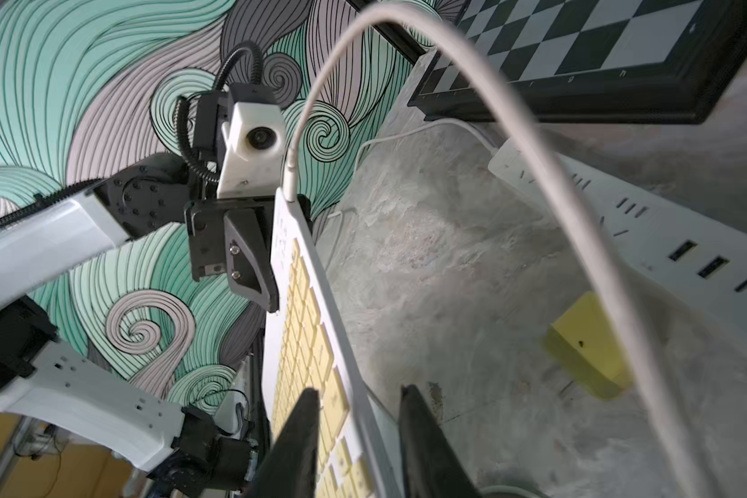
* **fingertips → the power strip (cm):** 19
